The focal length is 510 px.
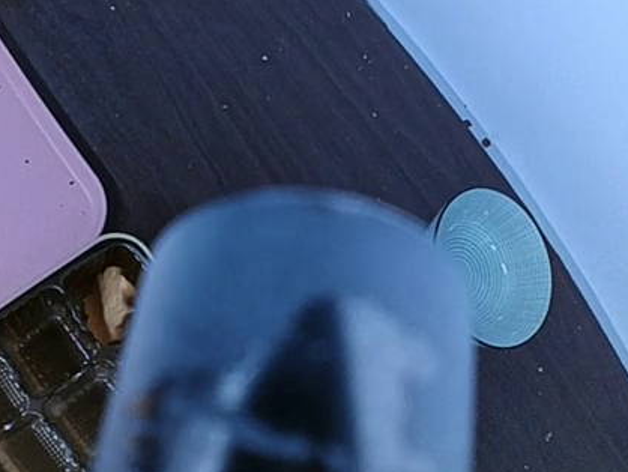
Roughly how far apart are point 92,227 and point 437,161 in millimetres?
274

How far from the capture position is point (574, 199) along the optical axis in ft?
1.43

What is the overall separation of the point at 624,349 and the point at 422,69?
36.1 centimetres

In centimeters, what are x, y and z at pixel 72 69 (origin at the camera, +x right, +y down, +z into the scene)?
(-16.2, -11.1, 30.5)

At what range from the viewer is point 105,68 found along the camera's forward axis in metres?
0.32

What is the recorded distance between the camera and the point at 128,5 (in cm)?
33.6

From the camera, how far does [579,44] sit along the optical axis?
353 mm

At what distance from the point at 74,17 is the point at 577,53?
0.39 meters

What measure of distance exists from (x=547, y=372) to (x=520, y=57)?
0.881ft

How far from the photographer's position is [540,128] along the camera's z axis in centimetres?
42.3

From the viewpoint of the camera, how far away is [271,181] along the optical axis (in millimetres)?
343

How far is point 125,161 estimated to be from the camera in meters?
0.30

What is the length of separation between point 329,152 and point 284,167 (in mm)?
39

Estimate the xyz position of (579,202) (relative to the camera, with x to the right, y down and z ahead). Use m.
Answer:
(0.248, -0.027, 0.433)

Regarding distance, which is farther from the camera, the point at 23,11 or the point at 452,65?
the point at 452,65

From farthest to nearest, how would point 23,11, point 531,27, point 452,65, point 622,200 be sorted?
point 452,65 → point 622,200 → point 531,27 → point 23,11

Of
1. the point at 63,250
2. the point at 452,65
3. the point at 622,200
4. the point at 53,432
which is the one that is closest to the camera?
the point at 53,432

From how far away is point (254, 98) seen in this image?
35.8cm

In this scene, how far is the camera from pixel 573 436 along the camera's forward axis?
39.5 centimetres

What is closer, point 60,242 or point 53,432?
point 53,432

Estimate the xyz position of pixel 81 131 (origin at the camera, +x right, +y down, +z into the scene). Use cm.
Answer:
(-14.8, -6.5, 29.7)

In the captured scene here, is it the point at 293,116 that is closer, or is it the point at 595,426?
the point at 293,116
